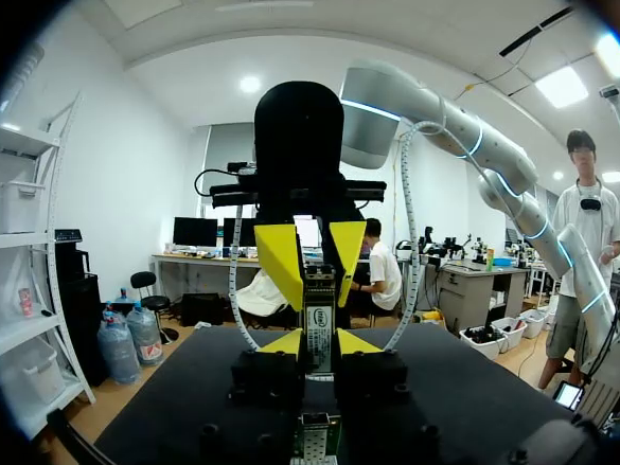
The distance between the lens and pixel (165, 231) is 2.5 m.
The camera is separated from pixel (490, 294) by 1.5 m.
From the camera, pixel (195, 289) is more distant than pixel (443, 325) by 1.4 m.
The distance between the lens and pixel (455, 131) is 0.3 m.
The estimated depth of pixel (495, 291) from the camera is 1.6 m.
